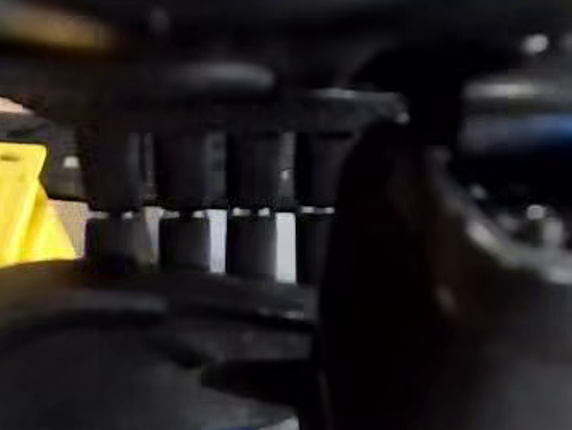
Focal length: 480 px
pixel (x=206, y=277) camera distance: 88 mm.
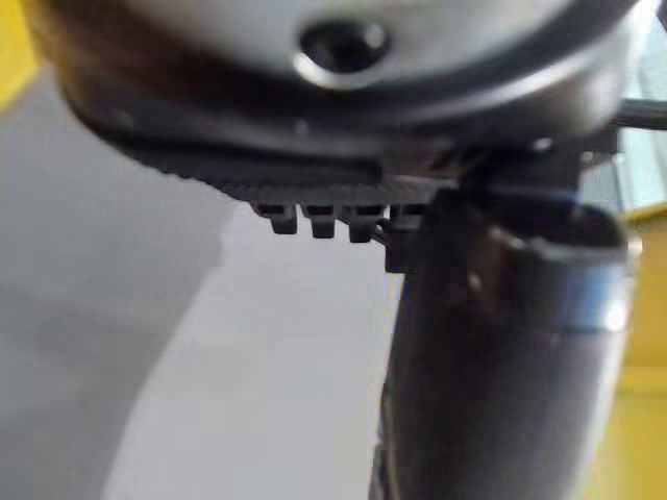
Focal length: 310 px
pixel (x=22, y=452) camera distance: 165 mm.
